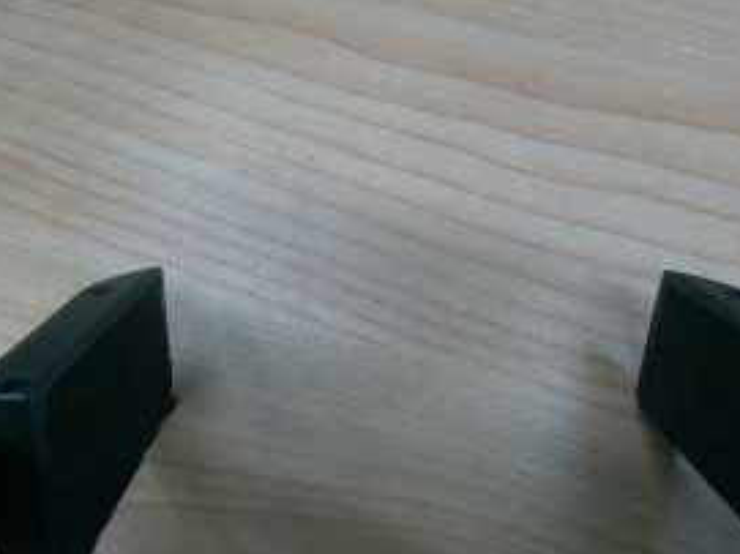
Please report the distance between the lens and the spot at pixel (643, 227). ~11.8 centimeters.
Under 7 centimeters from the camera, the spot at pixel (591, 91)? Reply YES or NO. NO.
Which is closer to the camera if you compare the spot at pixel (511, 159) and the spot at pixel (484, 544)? The spot at pixel (484, 544).
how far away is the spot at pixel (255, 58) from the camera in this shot ~13.7 centimeters.
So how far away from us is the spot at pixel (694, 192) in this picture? ~12.2 centimeters.
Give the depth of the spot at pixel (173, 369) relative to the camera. ~10.2 centimeters.
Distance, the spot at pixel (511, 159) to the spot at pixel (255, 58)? ~6.3 centimeters.
